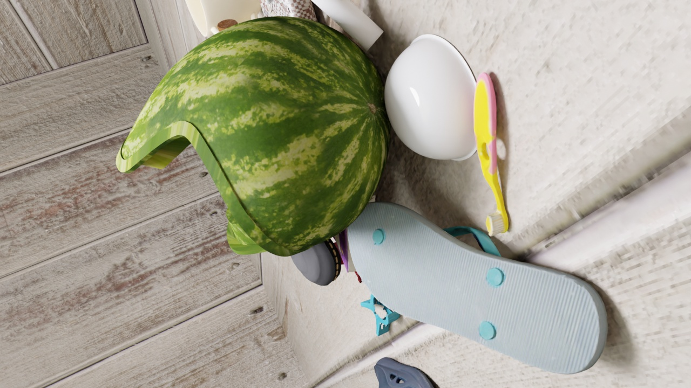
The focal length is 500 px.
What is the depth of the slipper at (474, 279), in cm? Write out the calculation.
Opposite edges: (346, 238), (605, 343)
Real span parallel to the image plane: about 24.8 cm
Span in pixels = sqrt((605 - 346)^2 + (343 - 238)^2) = 279 px
Distance = focal length * real span / span in pixels = 500 * 24.8 / 279 = 44.4 cm
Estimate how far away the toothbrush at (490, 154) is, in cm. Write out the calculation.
Opposite edges: (480, 74), (497, 234)
Real span parallel to the image plane: about 12.3 cm
Span in pixels = sqrt((497 - 480)^2 + (234 - 74)^2) = 161 px
Distance = focal length * real span / span in pixels = 500 * 12.3 / 161 = 38.2 cm
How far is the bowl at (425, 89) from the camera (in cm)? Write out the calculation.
Opposite edges: (429, 34), (430, 158)
Real span parallel to the image plane: about 10.4 cm
Span in pixels = sqrt((430 - 429)^2 + (158 - 34)^2) = 124 px
Distance = focal length * real span / span in pixels = 500 * 10.4 / 124 = 41.9 cm
